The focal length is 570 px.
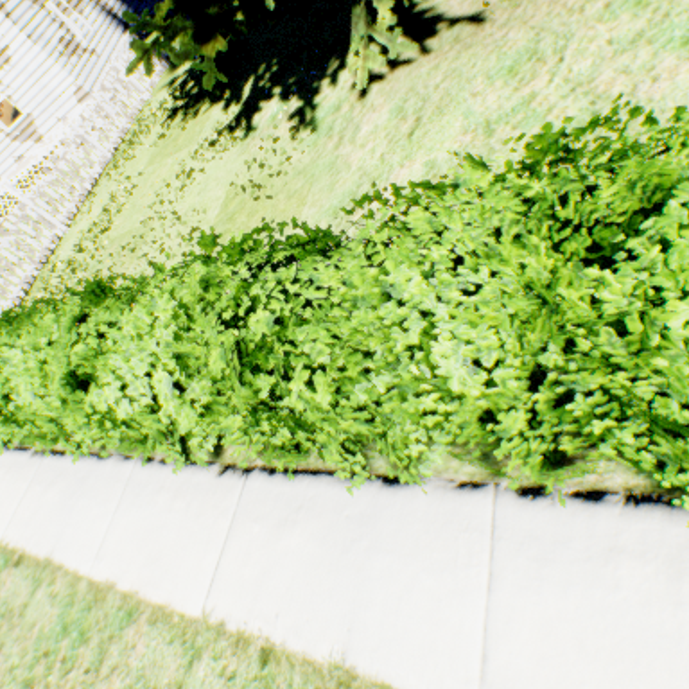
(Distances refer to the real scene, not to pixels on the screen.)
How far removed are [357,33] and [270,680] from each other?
7.09 meters

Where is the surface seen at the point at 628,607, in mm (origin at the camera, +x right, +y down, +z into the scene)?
(1330, 1219, 3143)

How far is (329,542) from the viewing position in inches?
169

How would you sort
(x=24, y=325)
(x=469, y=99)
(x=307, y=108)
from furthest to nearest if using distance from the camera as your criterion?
(x=307, y=108) → (x=469, y=99) → (x=24, y=325)

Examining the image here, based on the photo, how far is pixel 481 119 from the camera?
5.80 m

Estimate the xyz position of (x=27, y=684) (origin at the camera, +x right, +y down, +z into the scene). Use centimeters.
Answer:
(-291, 305, 543)

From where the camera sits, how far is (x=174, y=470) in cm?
558

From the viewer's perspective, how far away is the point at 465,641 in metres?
3.49

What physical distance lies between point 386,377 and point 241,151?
24.2 ft

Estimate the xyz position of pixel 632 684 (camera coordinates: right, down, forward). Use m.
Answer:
(1.26, 1.49, 3.00)

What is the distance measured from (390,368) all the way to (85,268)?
9566mm

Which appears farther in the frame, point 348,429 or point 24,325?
point 24,325

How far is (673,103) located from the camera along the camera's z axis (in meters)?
4.52

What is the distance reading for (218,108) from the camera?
1106cm

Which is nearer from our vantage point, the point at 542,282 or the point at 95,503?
the point at 542,282

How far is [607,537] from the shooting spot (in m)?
3.33

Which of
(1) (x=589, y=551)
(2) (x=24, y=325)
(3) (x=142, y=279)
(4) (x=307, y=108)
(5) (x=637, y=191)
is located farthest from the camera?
(4) (x=307, y=108)

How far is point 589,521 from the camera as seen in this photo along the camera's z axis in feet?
11.2

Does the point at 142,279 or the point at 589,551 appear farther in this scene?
the point at 142,279

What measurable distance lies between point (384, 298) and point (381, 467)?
1.92 meters

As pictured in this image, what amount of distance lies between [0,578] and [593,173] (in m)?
7.30

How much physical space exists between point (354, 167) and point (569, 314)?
510cm

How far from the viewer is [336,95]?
26.5ft
